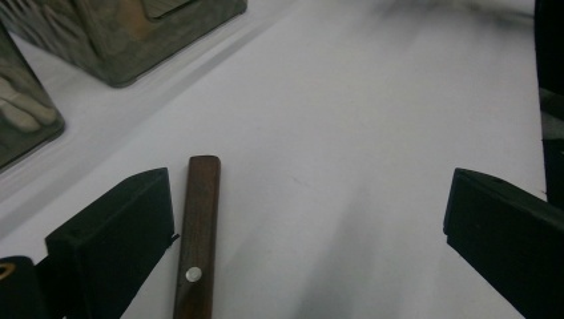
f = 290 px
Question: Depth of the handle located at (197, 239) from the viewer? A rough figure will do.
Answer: Its depth is about 12 centimeters.

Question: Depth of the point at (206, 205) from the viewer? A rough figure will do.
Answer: Its depth is about 13 centimeters.

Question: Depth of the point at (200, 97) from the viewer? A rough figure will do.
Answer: Its depth is about 19 centimeters.

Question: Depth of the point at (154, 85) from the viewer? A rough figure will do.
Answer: Its depth is about 19 centimeters.

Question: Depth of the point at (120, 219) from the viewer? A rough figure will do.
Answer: Its depth is about 6 centimeters.

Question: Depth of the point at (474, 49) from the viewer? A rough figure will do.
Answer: Its depth is about 27 centimeters.

